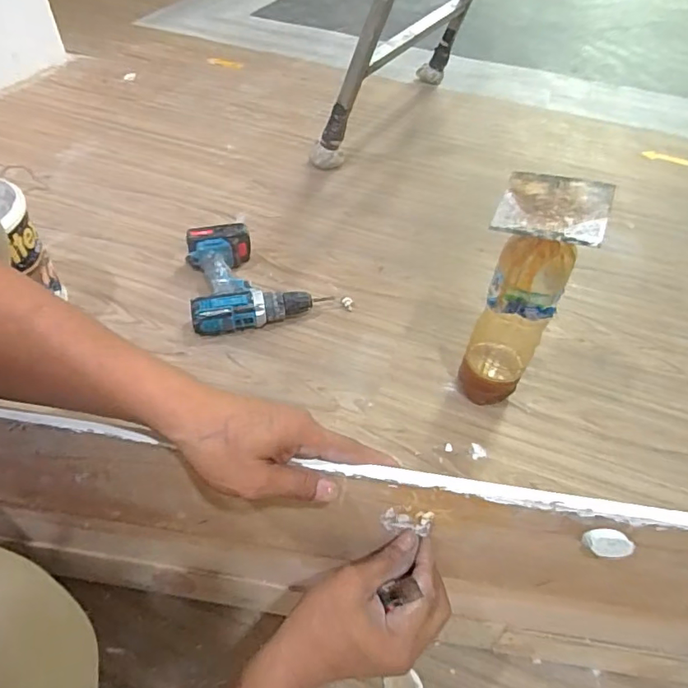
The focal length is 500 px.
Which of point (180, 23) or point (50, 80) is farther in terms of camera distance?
point (180, 23)

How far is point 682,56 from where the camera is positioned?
1759mm

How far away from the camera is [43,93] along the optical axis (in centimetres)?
125.1

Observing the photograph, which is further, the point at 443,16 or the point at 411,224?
the point at 443,16

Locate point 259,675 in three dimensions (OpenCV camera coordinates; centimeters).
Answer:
(-5.8, 22.6, 33.9)

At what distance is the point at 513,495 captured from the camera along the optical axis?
0.35m

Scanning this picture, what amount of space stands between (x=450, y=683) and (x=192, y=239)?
0.72 metres

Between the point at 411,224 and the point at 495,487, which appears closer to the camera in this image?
the point at 495,487

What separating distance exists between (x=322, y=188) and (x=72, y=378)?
0.83 m

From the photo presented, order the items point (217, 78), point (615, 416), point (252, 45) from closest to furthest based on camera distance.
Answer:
point (615, 416)
point (217, 78)
point (252, 45)

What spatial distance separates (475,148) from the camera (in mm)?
1224

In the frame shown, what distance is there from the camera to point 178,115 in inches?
49.37

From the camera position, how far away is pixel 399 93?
140.6 cm

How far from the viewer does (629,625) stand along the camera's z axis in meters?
0.46

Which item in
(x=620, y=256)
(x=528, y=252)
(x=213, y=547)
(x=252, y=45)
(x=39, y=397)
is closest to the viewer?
(x=39, y=397)

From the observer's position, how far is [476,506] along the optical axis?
36.3 centimetres

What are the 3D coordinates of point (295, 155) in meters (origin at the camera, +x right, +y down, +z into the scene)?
(-0.113, -0.440, 1.159)

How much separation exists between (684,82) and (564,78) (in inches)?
19.10

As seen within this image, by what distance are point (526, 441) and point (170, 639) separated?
498 mm

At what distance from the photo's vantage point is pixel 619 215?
3.531 feet

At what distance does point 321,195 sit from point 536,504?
843 millimetres

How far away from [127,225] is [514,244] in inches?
28.98

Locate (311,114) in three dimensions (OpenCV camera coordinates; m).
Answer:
(-0.083, -0.584, 1.265)
